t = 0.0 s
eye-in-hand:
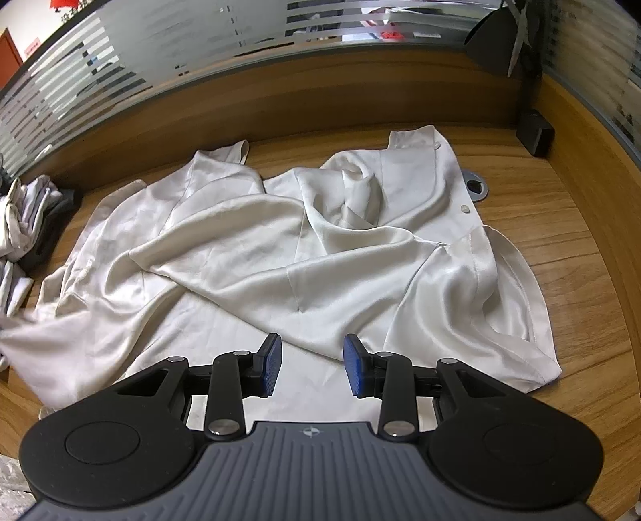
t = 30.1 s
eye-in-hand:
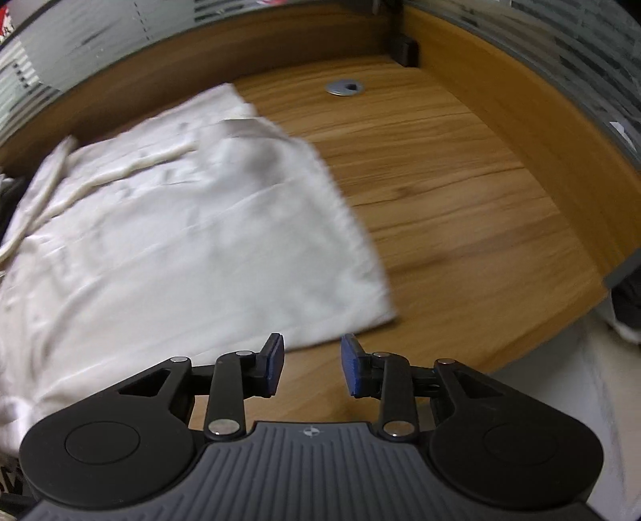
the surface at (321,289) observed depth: 8.7 in
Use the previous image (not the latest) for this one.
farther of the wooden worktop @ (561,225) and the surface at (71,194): the surface at (71,194)
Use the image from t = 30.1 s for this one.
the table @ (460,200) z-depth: 10.2 in
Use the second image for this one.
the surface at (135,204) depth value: 11.2 in
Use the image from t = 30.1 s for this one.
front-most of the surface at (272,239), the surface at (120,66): the surface at (272,239)
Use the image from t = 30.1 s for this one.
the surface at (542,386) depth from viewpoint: 6.8 in
